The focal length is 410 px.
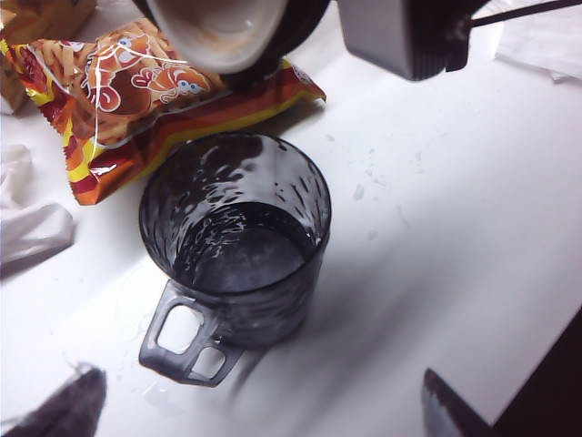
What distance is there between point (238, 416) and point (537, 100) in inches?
12.59

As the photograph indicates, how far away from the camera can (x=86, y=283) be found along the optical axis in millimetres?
246

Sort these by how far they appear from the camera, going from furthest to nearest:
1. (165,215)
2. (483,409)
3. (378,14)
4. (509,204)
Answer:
(509,204) → (483,409) → (165,215) → (378,14)

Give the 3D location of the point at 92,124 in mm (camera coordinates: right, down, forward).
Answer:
(-115, -53, 231)

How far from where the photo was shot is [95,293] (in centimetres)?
24.3

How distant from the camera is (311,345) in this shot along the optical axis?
232 millimetres

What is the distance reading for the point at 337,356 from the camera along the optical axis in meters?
0.23

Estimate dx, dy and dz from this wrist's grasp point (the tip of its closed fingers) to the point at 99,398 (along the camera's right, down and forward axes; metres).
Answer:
(-0.038, 0.004, 0.003)

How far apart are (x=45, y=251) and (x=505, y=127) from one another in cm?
33.1

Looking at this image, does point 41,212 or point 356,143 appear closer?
point 41,212

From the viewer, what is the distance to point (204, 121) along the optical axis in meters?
0.26

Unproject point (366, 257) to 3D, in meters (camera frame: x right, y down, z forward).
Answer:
(0.043, 0.024, 0.260)

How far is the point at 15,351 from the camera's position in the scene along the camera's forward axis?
22.5 centimetres

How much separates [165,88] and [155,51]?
0.092ft

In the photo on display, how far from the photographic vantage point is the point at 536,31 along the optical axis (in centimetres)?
36.3

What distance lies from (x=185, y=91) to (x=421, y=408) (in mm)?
220

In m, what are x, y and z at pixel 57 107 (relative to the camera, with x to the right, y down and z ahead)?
(-0.145, -0.067, 0.250)

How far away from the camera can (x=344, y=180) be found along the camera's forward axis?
288 millimetres

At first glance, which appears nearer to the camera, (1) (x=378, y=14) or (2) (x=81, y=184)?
(1) (x=378, y=14)

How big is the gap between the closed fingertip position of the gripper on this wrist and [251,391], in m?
0.14

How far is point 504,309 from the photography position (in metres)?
0.25

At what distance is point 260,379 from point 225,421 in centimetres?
2.6

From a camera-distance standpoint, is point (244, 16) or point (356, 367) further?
point (356, 367)

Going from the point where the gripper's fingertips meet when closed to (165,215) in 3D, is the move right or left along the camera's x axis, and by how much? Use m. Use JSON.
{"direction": "left", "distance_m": 0.050}

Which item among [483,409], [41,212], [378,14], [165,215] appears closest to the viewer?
[378,14]

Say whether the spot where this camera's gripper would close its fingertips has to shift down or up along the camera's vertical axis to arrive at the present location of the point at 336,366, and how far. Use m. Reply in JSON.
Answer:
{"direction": "down", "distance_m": 0.043}

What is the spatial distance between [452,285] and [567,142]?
15.8 centimetres
